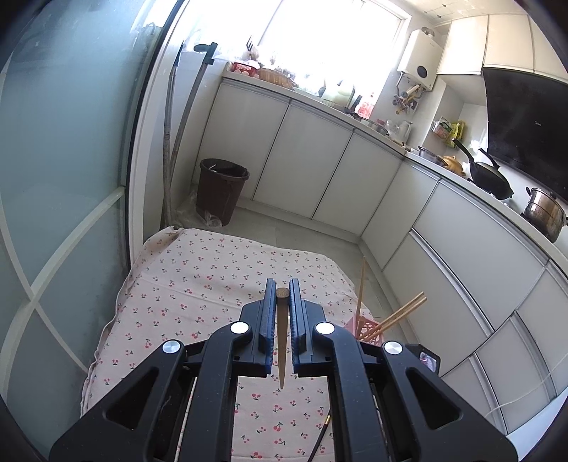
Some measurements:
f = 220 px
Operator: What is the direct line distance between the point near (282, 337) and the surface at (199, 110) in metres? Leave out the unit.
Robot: 1.048
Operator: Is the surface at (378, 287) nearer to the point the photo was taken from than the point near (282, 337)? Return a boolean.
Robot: False
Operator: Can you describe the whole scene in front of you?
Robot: I'm in a kitchen with pale cabinets, a long counter and a bright window. Below me is a table with a light patterned cloth, where a container holds several wooden sticks. My dark gripper is in the foreground, with a thin brown stick upright between its fingers.
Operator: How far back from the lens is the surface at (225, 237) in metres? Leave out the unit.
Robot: 0.612
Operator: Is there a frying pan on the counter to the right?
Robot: Yes, a black frying pan is on the counter to the right.
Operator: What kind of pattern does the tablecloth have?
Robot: It has small reddish marks scattered over a pale background.
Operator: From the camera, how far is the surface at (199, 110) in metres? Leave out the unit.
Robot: 0.857
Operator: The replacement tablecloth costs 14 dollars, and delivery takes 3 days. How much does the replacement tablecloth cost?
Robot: The replacement tablecloth costs 14 dollars.
